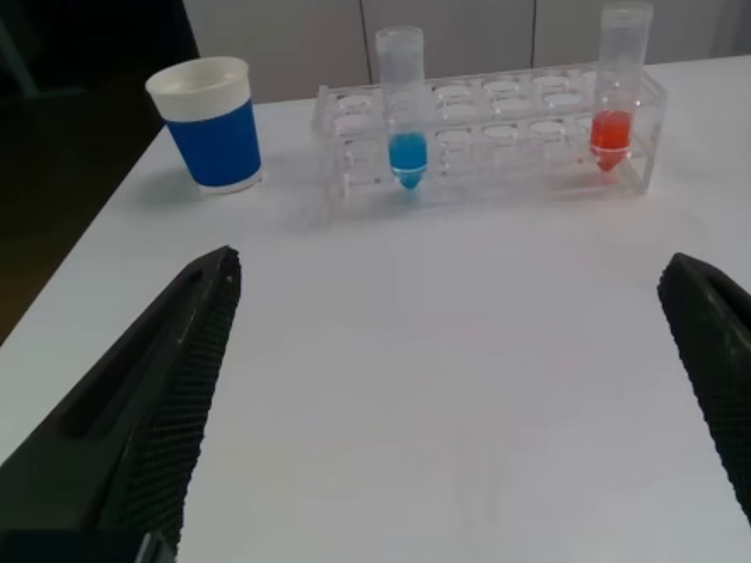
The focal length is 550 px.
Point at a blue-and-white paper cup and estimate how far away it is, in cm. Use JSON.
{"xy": [200, 94], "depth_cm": 40.0}
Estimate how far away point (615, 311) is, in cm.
31.6
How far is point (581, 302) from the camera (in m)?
0.324
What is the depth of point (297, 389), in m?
0.295
